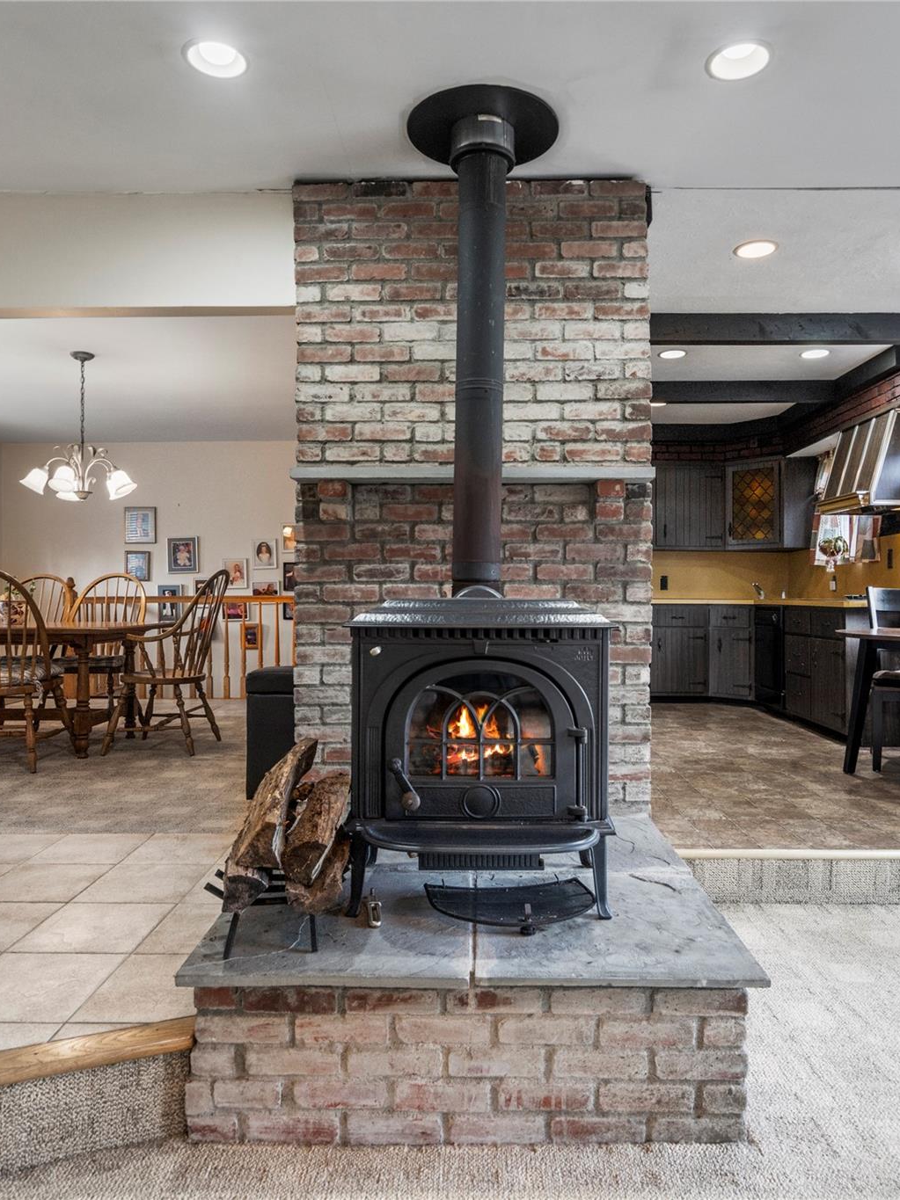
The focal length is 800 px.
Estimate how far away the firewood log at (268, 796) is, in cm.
197.5
